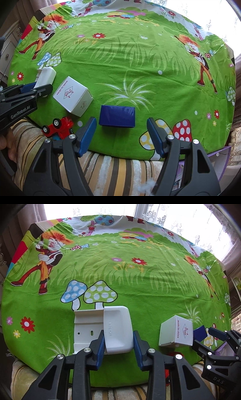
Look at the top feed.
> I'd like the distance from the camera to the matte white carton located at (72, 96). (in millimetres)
109 millimetres
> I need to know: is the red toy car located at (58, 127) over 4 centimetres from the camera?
yes
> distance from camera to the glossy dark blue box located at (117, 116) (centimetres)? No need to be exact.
12 centimetres
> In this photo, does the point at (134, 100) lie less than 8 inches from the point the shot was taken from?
yes
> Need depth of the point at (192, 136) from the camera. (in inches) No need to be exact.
5 inches
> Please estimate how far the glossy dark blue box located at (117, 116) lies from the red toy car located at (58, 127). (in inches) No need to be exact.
3 inches
